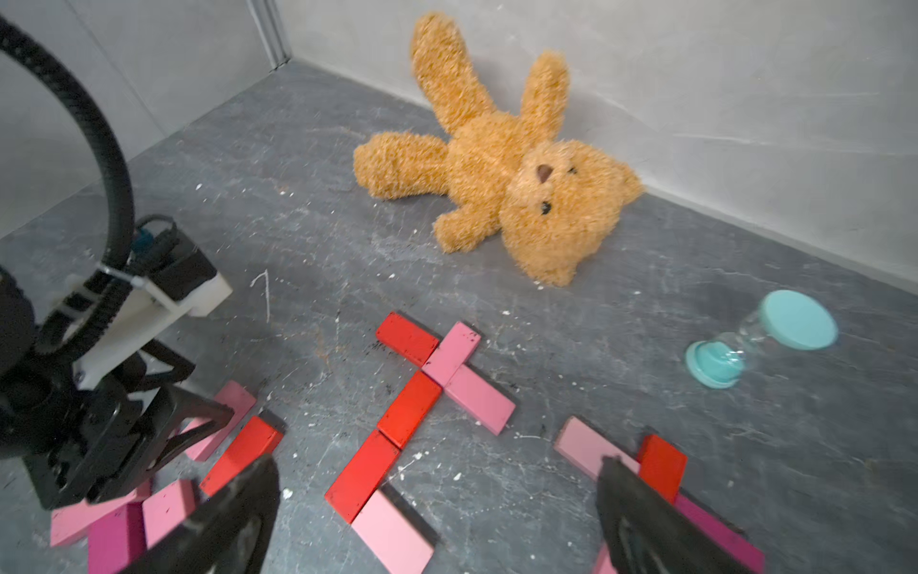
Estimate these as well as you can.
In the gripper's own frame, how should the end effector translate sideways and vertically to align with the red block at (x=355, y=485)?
left by 7.2 centimetres, down by 16.2 centimetres

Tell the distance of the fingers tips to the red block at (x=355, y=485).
~20.5 centimetres

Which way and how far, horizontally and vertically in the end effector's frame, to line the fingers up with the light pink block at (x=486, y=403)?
right by 3.8 centimetres, down by 12.9 centimetres

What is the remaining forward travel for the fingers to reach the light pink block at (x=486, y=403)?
~15.4 centimetres

